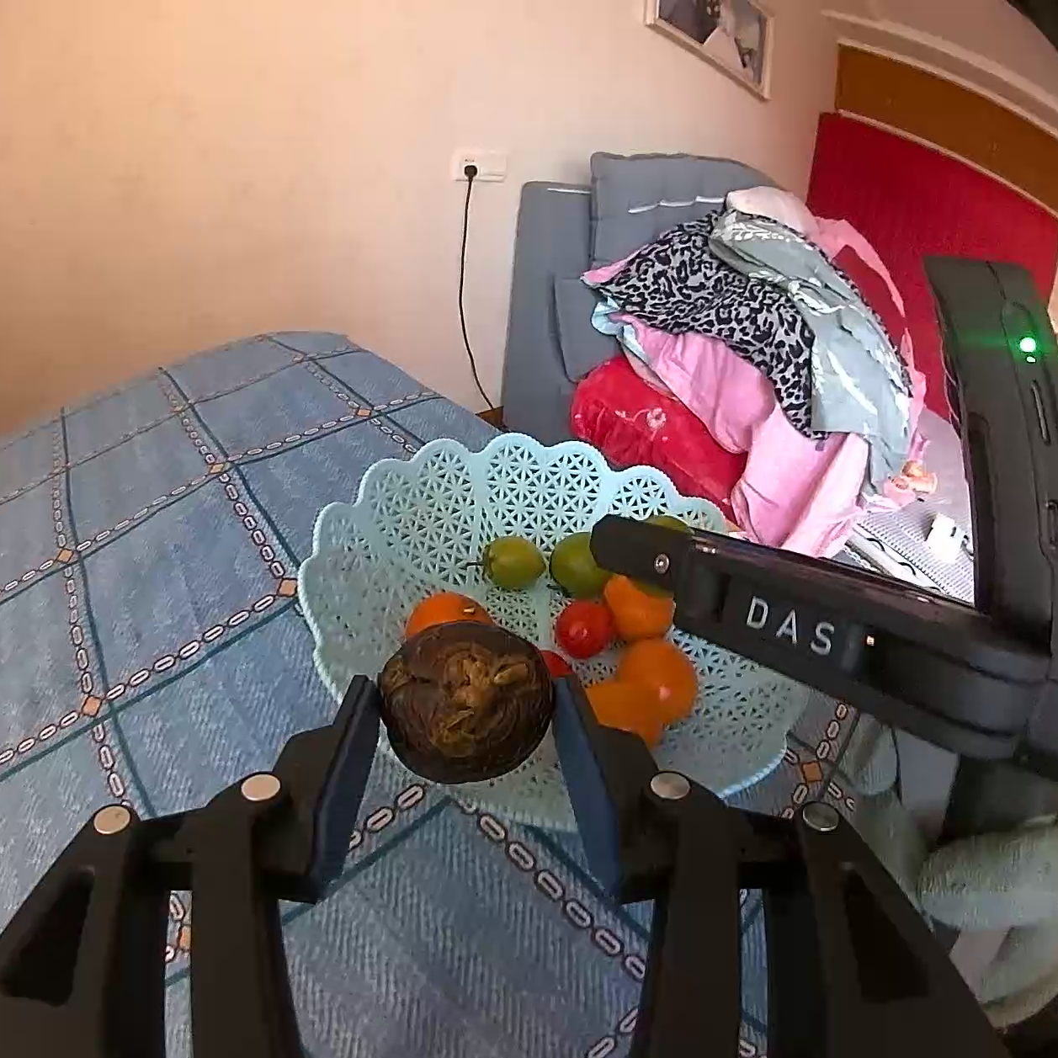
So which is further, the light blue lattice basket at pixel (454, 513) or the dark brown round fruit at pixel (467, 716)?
light blue lattice basket

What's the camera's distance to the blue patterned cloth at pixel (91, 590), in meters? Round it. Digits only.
0.25

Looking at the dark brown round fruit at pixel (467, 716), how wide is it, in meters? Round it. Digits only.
0.04

